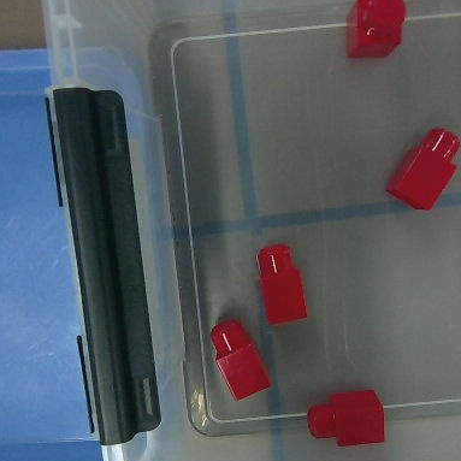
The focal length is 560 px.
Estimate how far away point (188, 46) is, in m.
0.419
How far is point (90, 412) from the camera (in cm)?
29.0
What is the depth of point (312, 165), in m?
0.434
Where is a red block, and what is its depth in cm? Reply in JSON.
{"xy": [424, 175], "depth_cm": 40.0}
